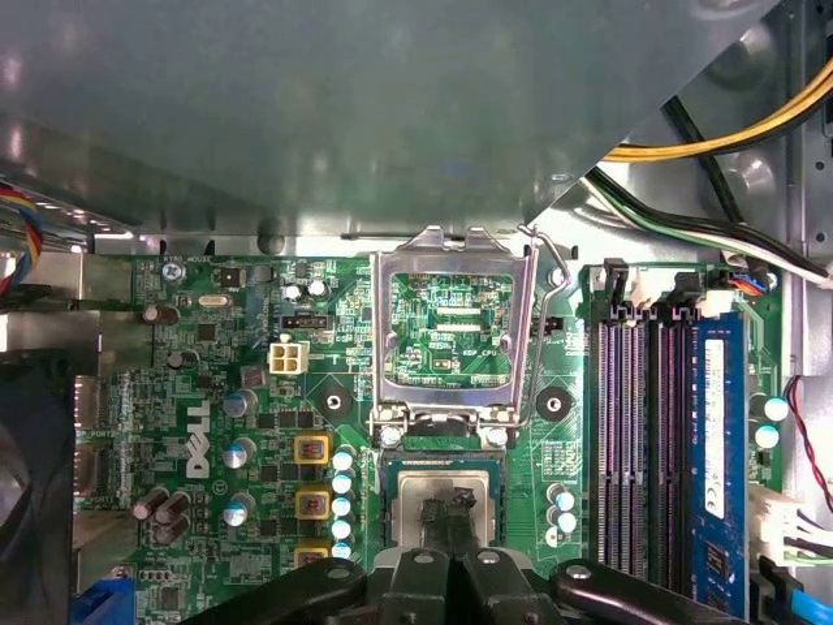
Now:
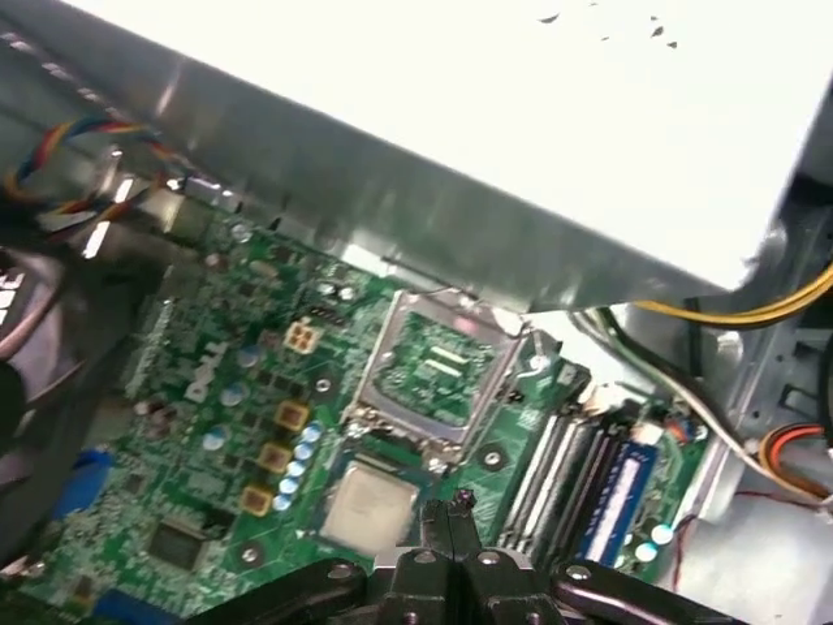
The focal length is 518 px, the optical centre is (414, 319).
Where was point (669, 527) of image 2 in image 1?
[780, 399]
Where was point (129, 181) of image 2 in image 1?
[11, 261]
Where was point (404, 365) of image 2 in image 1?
[414, 342]
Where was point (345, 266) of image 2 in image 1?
[304, 260]
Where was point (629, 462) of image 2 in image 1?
[710, 344]
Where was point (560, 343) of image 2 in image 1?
[574, 248]
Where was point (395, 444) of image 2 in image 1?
[440, 434]
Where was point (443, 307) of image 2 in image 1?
[429, 253]
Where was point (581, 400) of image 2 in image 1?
[626, 297]
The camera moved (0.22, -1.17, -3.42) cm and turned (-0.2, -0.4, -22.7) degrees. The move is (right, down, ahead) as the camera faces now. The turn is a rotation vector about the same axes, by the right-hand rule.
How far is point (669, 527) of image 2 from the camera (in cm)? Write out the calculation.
Same point in image 1: (780, 399)
Lens distortion: small
With the camera's turn undone = (780, 399) rotated by (0.2, 0.4, 22.7) degrees = (726, 534)
Shift in x = 726 - 669 = 57 px
Pixels from centre = 726 - 414 = 312 px
Depth = (focal length * move right - pixels from centre * move ahead) / shift = (518 * 0.22 - 312 * (-3.42)) / 57 = (113.96 - (-1067.04)) / 57 = 1181 / 57 = 20.7 cm
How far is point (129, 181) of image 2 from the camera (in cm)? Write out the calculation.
Same point in image 1: (11, 261)
Lens distortion: small
With the camera's turn undone = (11, 261) rotated by (0.2, 0.4, 22.7) degrees = (70, 110)
Shift in y = 110 - 181 = -71 px
Pixels from centre = 110 - 319 = -209 px
Depth = (focal length * move down - pixels from centre * move ahead) / shift = (518 * (-1.17) - (-209) * (-3.42)) / (-71) = (-606.06 - 714.78) / (-71) = -1320.84 / (-71) = 18.6 cm
